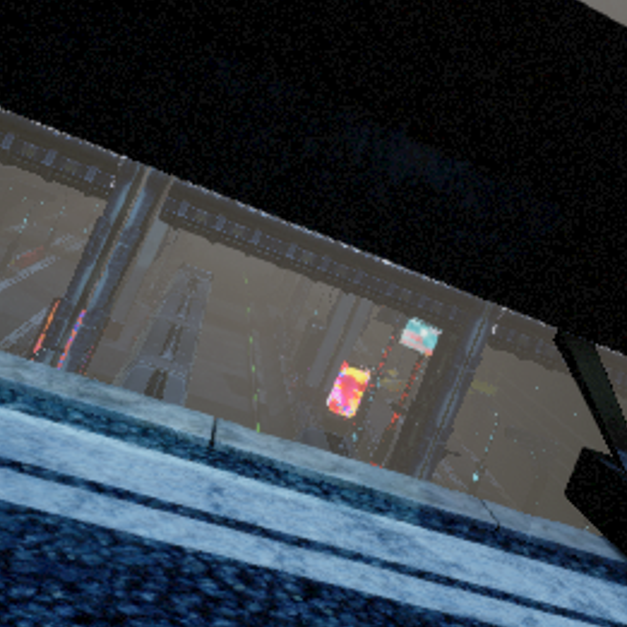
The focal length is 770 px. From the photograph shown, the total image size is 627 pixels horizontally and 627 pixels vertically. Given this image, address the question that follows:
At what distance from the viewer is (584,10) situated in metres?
4.58

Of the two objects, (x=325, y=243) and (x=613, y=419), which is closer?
(x=613, y=419)

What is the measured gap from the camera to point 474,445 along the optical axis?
193 feet

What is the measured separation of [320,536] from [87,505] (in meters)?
0.73

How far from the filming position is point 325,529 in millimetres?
2786

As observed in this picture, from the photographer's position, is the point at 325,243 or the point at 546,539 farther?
the point at 325,243

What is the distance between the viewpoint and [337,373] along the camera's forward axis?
54.5 meters

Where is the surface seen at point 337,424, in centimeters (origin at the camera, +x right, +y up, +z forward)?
(192, -631, 4878)

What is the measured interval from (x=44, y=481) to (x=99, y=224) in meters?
26.9

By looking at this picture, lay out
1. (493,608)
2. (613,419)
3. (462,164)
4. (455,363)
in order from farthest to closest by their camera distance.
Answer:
1. (455,363)
2. (462,164)
3. (613,419)
4. (493,608)

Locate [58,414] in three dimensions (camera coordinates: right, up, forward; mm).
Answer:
(-837, -315, 3051)

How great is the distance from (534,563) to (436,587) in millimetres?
795

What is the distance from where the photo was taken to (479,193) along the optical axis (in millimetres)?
4761

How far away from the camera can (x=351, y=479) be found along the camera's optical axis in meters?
3.29

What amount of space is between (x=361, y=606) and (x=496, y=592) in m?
0.64

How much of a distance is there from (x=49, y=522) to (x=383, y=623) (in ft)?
3.00

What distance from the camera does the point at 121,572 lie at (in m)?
2.14

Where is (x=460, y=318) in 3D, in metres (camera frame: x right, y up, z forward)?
(5.89, -0.12, 30.24)

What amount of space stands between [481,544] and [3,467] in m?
1.78

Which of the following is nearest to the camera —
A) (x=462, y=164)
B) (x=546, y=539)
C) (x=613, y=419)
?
(x=546, y=539)

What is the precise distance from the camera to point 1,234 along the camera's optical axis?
72481 mm

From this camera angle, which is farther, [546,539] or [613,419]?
[613,419]

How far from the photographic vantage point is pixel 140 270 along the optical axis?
52037mm
